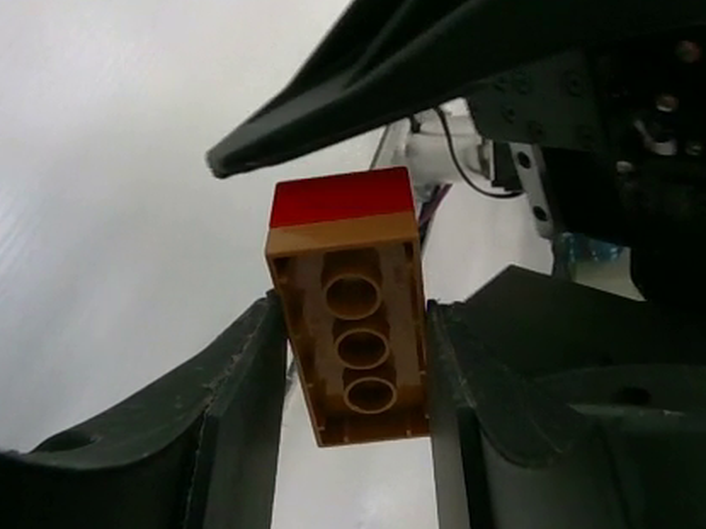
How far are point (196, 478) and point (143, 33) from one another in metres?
0.336

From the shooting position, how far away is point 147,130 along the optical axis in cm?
36.7

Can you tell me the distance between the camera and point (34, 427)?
309 mm

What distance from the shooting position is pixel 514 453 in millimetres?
65

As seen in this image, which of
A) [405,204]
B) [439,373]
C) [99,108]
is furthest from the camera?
[99,108]

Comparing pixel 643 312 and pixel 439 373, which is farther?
pixel 643 312

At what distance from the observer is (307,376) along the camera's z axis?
15.7 cm

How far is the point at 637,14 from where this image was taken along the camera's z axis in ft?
0.381

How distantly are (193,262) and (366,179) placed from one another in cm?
26.2

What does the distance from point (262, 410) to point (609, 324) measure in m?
0.104

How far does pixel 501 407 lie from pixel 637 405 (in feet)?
0.306

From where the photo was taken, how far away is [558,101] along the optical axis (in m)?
0.169

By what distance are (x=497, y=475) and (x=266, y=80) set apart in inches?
17.01

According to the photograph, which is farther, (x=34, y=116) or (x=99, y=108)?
(x=99, y=108)

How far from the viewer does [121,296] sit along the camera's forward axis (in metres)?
0.351

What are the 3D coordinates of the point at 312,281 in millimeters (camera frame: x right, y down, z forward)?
(-9, 4, 144)

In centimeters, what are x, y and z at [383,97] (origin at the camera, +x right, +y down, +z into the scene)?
(0.7, -3.6, 14.1)

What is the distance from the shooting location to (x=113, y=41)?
34.6cm

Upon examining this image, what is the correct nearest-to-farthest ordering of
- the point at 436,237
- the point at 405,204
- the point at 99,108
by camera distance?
the point at 405,204, the point at 99,108, the point at 436,237

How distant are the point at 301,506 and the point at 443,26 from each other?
0.421 meters

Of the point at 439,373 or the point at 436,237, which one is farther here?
the point at 436,237

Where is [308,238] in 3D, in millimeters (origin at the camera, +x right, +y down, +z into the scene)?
(-9, -5, 139)

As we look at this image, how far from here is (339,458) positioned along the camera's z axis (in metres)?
0.533
